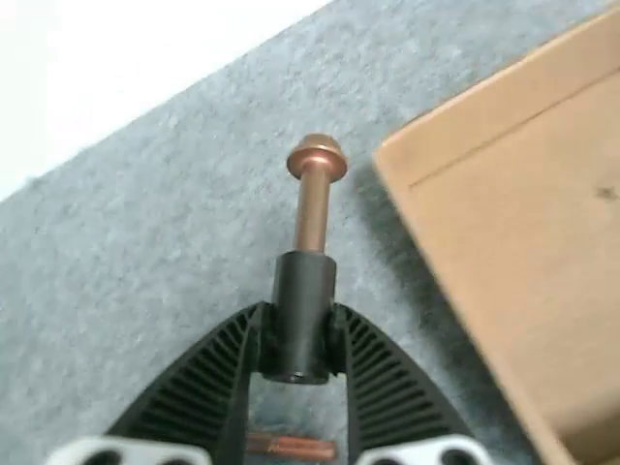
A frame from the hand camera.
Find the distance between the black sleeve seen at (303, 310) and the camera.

Approx. 4.7 inches

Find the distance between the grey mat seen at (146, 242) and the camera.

Approx. 12.7 inches

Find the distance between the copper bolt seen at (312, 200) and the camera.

Approx. 5.4 inches

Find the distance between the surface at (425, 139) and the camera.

Approx. 8.9 inches

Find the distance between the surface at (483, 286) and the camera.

Approx. 8.0 inches

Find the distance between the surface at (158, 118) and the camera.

Approx. 15.3 inches

